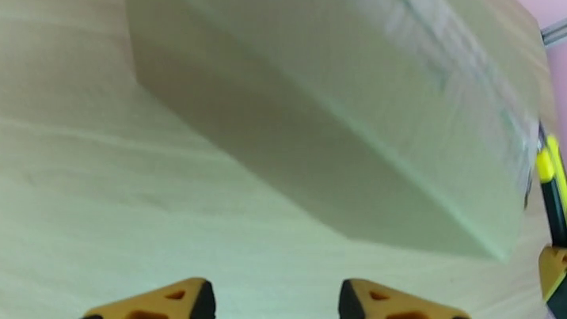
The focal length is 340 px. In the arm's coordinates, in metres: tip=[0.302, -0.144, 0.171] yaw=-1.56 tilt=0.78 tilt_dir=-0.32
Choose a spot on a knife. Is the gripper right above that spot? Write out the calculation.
Knife: pixel (550, 191)
Spot straight below the gripper: (208, 241)
Error right in the picture ≈ 0.190 m
Error up in the picture ≈ 0.022 m
Picture right, in the arm's axes = (cos(yaw), sin(yaw)) = (cos(-1.56), sin(-1.56)) = (0.011, -1.000)
Picture up, in the arm's axes = (-sin(yaw), cos(yaw)) = (1.000, 0.011)
Move = error right × picture right + error up × picture up = 0.190 × (0.011, -1.000) + 0.022 × (1.000, 0.011) = (0.024, -0.190) m
Goal = tip + move = (0.302, -0.144) + (0.024, -0.190) = (0.326, -0.334) m
Distance to move = √(0.024² + (-0.190)²) = 0.192 m
Lined up (within 0.02 m)? 0.192 ≥ 0.02, so no
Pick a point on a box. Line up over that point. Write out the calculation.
Box: pixel (324, 79)
Spot straight below the gripper: (208, 241)
Error right in the picture ≈ 0.014 m
Error up in the picture ≈ 0.066 m
Picture right, in the arm's axes = (cos(yaw), sin(yaw)) = (cos(-1.56), sin(-1.56)) = (0.011, -1.000)
Picture up, in the arm's axes = (-sin(yaw), cos(yaw)) = (1.000, 0.011)
Move = error right × picture right + error up × picture up = 0.014 × (0.011, -1.000) + 0.066 × (1.000, 0.011) = (0.066, -0.013) m
Goal = tip + move = (0.302, -0.144) + (0.066, -0.013) = (0.368, -0.157) m
Distance to move = √(0.066² + (-0.013)²) = 0.067 m
Lined up already (within 0.02 m)? 0.067 ≥ 0.02, so no
